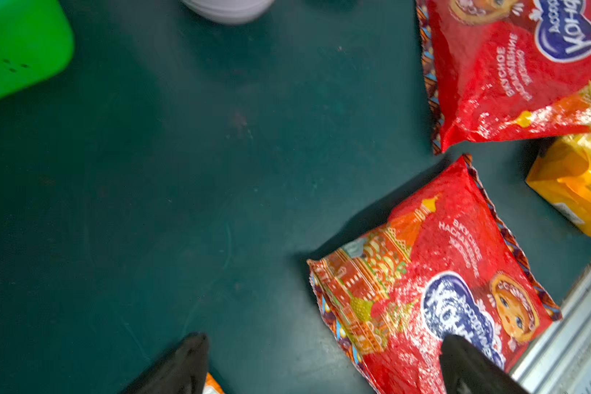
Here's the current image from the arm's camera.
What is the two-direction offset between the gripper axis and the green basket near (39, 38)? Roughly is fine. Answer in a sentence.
You'd go 196 mm left and 112 mm up.
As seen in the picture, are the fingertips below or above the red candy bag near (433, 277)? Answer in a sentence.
In the picture, the fingertips are below the red candy bag near (433, 277).
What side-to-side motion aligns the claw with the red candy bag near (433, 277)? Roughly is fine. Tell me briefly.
103 mm right or so.
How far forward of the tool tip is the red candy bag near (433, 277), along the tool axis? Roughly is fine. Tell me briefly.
About 117 mm.
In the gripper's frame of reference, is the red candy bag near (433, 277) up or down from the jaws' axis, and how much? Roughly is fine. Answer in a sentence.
It's 68 mm down.
